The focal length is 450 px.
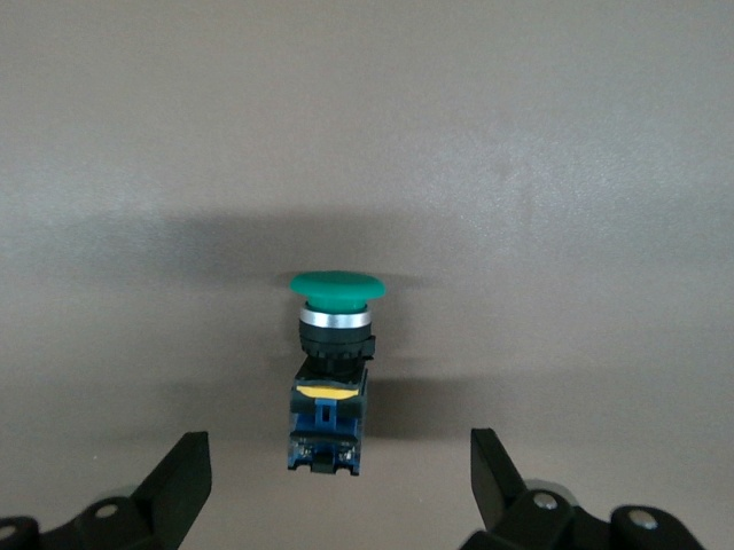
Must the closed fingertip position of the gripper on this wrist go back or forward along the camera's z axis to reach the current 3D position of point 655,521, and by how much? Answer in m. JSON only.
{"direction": "back", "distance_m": 0.071}

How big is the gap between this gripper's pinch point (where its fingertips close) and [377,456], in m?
0.052

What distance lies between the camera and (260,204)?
0.640 ft

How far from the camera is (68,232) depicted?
199mm

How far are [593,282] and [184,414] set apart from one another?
0.196 m

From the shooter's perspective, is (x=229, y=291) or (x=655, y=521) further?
(x=229, y=291)

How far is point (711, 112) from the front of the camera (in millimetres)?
183

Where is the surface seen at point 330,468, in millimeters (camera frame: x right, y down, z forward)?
(-15, 76, 175)

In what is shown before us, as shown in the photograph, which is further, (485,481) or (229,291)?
(229,291)

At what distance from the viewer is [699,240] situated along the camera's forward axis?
189mm

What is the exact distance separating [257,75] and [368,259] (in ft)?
0.302

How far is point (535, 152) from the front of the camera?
188 millimetres

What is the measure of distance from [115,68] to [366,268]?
13.9 centimetres

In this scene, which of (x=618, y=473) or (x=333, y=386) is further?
(x=618, y=473)

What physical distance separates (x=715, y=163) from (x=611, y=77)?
0.057 m

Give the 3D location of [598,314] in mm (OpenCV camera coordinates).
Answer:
(101, 17, 195)

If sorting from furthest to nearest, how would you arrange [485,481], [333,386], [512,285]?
[512,285], [333,386], [485,481]

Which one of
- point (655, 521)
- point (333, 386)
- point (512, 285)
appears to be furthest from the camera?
point (512, 285)

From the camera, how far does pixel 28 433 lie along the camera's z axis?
0.212 meters

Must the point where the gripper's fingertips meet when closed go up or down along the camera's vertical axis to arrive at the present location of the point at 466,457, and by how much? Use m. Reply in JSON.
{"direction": "down", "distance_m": 0.024}

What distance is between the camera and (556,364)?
198 mm

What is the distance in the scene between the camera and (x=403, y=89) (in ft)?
0.612

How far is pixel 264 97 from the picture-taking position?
0.189 m

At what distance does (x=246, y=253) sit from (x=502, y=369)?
12.6cm

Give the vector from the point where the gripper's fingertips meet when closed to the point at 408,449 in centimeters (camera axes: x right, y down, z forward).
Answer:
(2.9, 2.1, 4.2)

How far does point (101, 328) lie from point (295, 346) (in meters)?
0.091

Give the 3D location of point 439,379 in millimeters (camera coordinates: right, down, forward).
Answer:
(32, 47, 202)
